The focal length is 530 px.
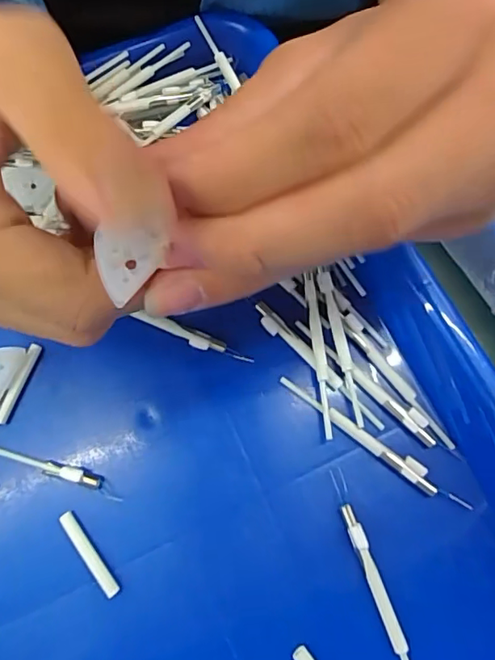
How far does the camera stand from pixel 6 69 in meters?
0.119

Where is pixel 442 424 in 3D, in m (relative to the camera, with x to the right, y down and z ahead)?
(0.076, 0.035, 0.219)

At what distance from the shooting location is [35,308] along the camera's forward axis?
13.7 cm

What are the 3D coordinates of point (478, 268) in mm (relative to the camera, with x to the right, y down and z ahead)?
(90, -25, 211)

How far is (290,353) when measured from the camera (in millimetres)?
227

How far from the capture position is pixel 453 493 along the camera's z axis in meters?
0.211

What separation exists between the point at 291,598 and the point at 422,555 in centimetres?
5.1

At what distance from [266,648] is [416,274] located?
14.5 cm

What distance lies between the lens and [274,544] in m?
0.211

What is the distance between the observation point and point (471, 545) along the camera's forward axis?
0.209 m

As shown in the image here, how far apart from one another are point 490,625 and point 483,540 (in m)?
0.027

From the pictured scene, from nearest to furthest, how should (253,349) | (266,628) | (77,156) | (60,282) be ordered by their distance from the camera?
(77,156), (60,282), (266,628), (253,349)

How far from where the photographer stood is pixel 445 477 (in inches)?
8.36

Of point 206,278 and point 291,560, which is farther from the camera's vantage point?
point 291,560

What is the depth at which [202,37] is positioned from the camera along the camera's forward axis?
240 millimetres

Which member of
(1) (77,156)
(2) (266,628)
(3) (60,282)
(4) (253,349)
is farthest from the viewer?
(4) (253,349)

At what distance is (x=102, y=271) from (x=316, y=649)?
153 mm

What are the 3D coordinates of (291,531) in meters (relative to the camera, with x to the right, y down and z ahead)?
(0.016, 0.074, 0.213)

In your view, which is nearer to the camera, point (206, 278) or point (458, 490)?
point (206, 278)

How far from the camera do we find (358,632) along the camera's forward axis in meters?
0.201

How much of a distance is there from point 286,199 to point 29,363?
154 mm

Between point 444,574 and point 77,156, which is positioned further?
point 444,574

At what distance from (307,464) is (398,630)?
6.1 cm
